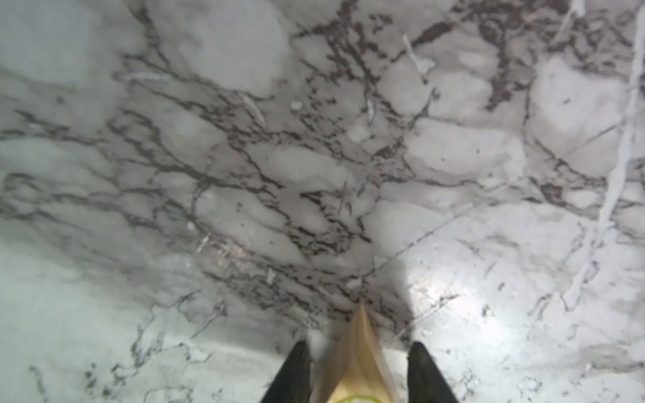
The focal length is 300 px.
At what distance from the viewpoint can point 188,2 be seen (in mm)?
66

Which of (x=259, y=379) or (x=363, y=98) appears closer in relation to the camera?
(x=363, y=98)

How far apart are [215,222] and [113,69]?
0.131 ft

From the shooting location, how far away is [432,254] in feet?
0.285

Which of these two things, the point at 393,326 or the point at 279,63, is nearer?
the point at 279,63

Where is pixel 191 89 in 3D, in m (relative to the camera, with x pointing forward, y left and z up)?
(0.073, 0.030, 0.024)

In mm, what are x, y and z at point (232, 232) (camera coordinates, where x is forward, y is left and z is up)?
(86, 24, -8)

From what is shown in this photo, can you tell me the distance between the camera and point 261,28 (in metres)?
0.067

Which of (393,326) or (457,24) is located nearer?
(457,24)

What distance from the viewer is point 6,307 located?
0.097 meters

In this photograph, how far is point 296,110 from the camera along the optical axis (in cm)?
7.4

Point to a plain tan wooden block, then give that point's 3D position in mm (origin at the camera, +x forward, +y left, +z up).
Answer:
[357, 377], at (82, -10, -44)

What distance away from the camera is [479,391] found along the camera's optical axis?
10.7cm

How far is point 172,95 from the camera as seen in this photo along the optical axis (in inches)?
2.90

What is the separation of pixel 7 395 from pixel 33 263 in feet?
0.162

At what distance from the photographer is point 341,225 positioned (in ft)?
0.277

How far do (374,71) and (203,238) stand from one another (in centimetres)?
6.2

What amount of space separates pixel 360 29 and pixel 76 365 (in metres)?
0.124
